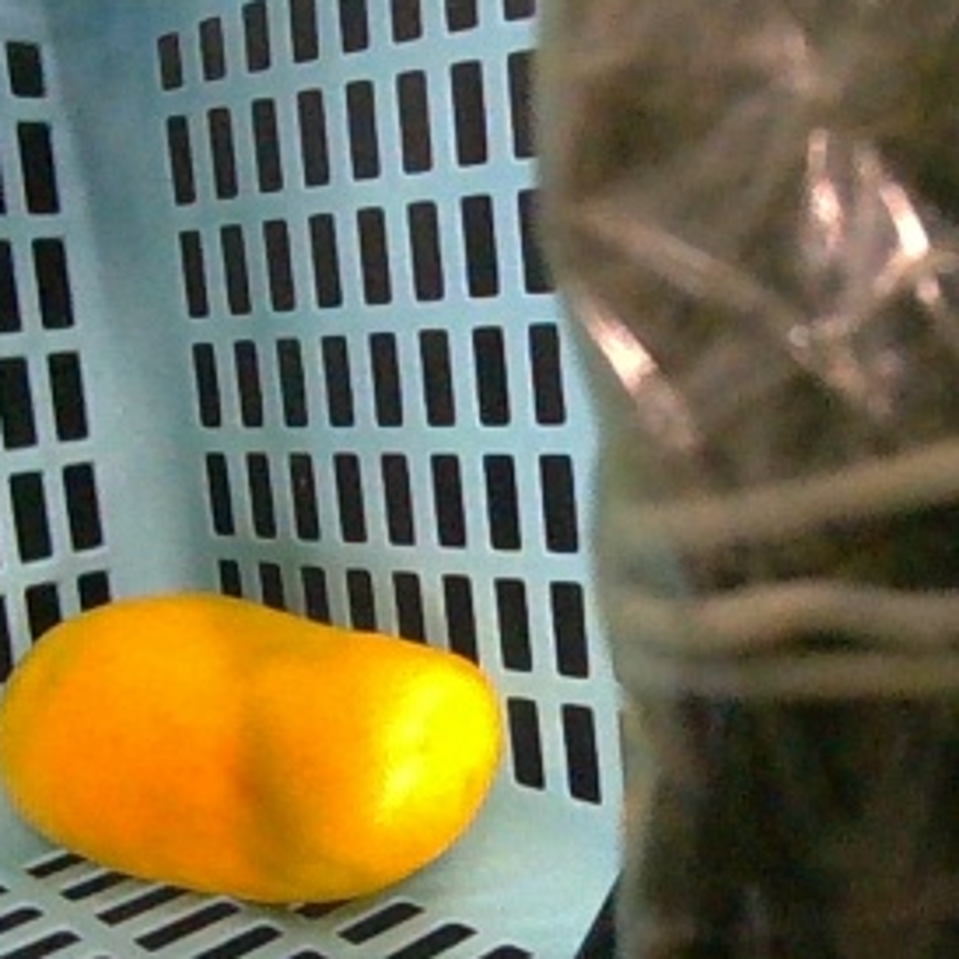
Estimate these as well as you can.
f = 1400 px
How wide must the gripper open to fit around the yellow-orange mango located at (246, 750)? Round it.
6 centimeters
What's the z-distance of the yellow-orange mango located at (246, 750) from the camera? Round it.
30 centimeters
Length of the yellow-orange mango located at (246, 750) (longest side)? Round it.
11 centimeters
